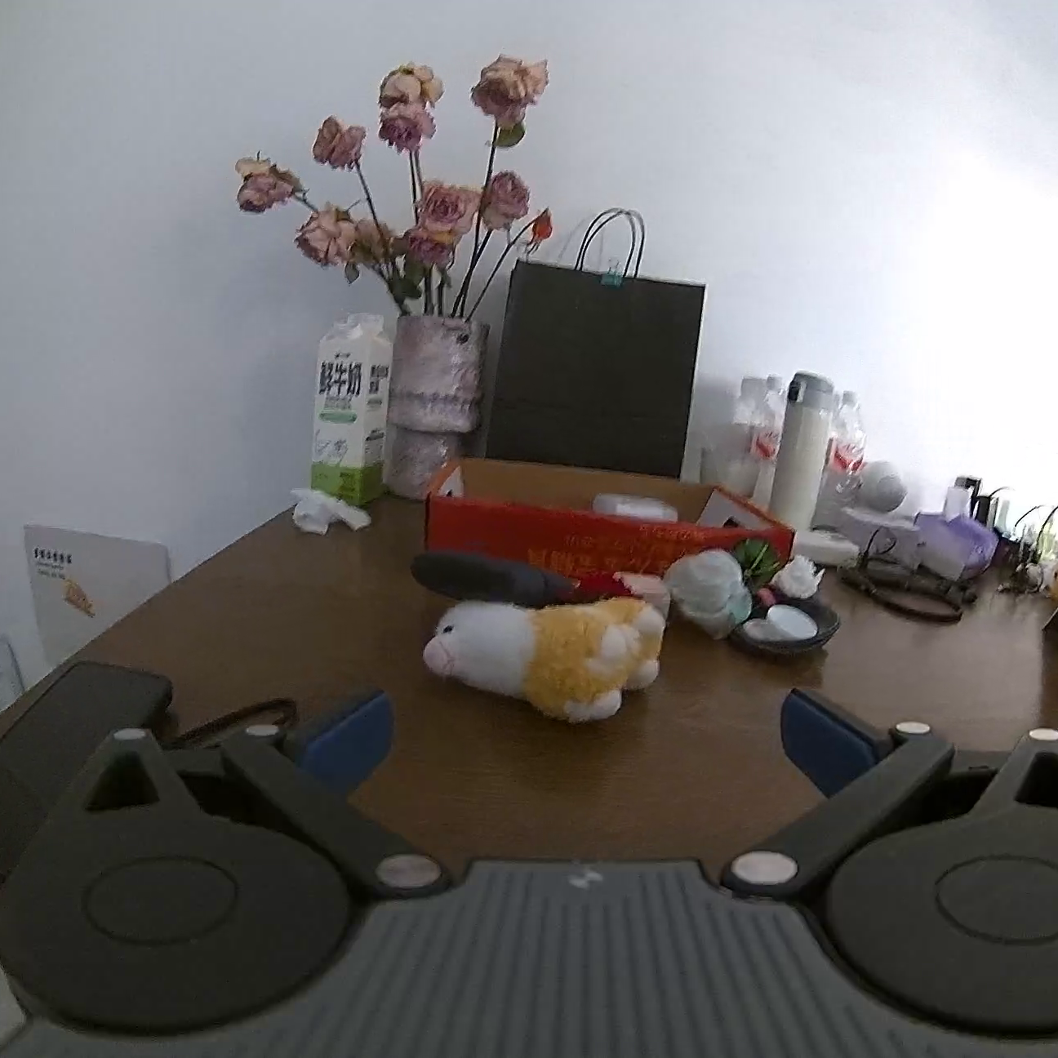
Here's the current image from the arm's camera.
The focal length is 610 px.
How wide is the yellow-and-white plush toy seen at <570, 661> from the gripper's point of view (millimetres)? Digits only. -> 56
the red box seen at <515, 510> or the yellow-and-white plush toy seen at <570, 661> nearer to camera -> yellow-and-white plush toy
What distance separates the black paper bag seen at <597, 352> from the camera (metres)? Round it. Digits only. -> 0.74
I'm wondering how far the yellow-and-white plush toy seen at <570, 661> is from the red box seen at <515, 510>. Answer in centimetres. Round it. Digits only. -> 22
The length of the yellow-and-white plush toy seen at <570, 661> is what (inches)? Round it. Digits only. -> 5
